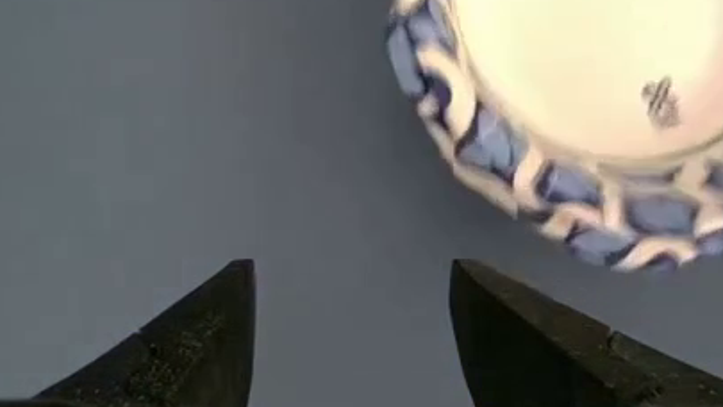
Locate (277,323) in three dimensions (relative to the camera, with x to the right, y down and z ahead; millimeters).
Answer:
(-34, 48, 231)

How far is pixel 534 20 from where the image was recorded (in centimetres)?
23.6

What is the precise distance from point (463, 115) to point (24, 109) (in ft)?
0.556

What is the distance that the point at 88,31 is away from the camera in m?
0.219

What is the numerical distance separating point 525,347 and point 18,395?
0.706 ft

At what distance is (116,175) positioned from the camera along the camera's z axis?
22.1 cm

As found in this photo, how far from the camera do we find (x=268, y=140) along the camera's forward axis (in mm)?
230

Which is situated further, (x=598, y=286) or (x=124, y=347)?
(x=598, y=286)

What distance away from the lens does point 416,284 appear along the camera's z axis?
0.785 feet

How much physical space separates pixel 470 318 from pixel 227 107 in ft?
0.520

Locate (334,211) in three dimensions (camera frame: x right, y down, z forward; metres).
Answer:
(-0.012, 0.003, 0.234)

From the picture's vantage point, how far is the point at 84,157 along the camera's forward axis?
8.63 inches

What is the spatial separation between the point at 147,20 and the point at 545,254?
0.188 metres

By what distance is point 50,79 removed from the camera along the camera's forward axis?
217mm

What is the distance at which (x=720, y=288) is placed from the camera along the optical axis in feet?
0.848

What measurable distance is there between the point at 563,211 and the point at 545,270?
0.232ft

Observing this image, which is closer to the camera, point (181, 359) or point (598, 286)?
point (181, 359)

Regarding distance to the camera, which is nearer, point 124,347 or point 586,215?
point 124,347

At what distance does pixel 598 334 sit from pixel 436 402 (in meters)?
0.175

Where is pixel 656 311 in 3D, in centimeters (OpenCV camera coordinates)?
(12.1, 4.5, 25.4)

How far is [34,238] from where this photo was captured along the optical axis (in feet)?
0.710

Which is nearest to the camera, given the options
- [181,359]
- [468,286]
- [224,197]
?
[181,359]

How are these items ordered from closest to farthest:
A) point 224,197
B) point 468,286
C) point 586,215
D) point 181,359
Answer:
point 181,359
point 468,286
point 586,215
point 224,197
